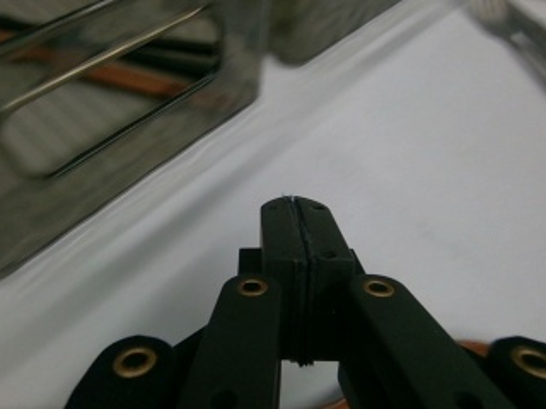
Which one is closer to the lens, pixel column 231, row 261 or pixel column 292, row 38, in this image?
A. pixel column 231, row 261
B. pixel column 292, row 38
A
How much distance separates the camera from pixel column 164, row 300?
A. 3.5 inches
B. 5.3 inches
B
Which is nearer in depth, pixel column 335, row 33 or pixel column 522, row 181?
A. pixel column 522, row 181
B. pixel column 335, row 33
A
What depth does the camera see pixel column 354, row 94 at?
A. 3.6 inches
B. 8.0 inches
C. 5.3 inches
D. 2.4 inches
B
Let me know the depth of pixel column 116, row 115.
A. 7.0 inches
B. 4.7 inches
A
Tell me how far it is between pixel column 522, row 181 and pixel column 231, row 261.
A. 0.5 inches
B. 2.6 inches
C. 1.2 inches
D. 5.7 inches
D
